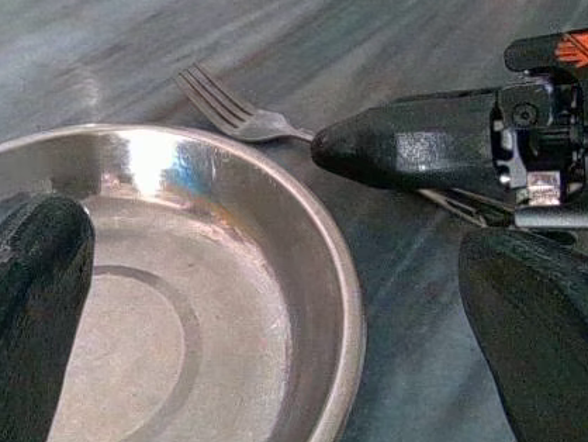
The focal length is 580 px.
Operator: depth of the plate near (327, 273)
Robot: 166 mm.
Operator: the depth at the fork near (234, 111)?
Robot: 269 mm.
Operator: What is the depth value of the spot at (428, 227)?
Robot: 217 mm.
Operator: Can you tell me whether the spot at (249, 90) or the spot at (410, 163) is closer to the camera?
Robot: The spot at (410, 163).
Operator: Need depth of the spot at (411, 439) from the camera.
Robot: 164 mm.
Operator: Which is further into the scene, the spot at (11, 435) or the spot at (547, 207)?
Robot: The spot at (547, 207).
